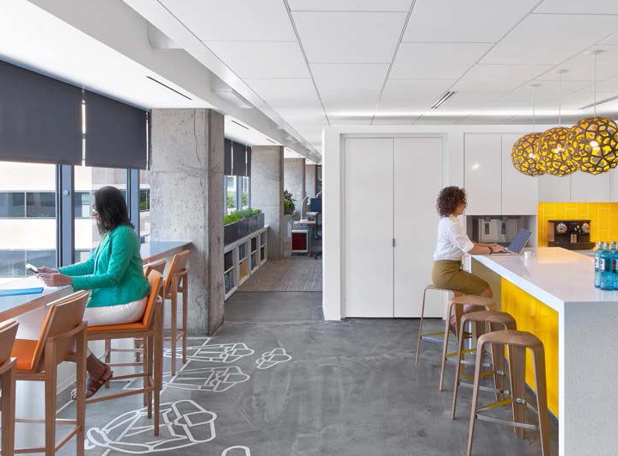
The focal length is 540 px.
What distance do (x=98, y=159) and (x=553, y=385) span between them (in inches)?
166

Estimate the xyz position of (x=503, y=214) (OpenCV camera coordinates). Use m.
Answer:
(2.33, -0.16, 6.51)

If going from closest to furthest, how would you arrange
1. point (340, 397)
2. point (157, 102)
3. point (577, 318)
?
point (577, 318)
point (340, 397)
point (157, 102)

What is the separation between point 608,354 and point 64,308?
109 inches

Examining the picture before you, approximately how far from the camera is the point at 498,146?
6425 mm

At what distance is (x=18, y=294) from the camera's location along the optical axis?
313 centimetres

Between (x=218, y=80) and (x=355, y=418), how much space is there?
12.5 ft

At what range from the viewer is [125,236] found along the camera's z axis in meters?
3.53

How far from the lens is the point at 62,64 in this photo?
383cm

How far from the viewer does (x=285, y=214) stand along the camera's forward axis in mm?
13873

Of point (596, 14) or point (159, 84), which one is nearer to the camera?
point (596, 14)

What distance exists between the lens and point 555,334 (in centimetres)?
366

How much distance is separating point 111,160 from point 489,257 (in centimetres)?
362

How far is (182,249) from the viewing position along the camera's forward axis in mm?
5846

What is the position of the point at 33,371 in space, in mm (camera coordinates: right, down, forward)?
(-1347, 698, 2644)

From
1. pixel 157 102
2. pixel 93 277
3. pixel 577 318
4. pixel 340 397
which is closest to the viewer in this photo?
pixel 577 318

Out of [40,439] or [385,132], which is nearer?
[40,439]

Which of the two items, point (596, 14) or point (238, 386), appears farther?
point (238, 386)

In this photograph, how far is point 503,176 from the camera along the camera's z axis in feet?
21.2

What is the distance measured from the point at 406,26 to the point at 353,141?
330 centimetres

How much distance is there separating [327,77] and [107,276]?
8.24 feet

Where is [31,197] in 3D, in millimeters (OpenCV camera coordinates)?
(-2247, -247, 4386)

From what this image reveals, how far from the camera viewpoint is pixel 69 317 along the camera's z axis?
9.11 feet
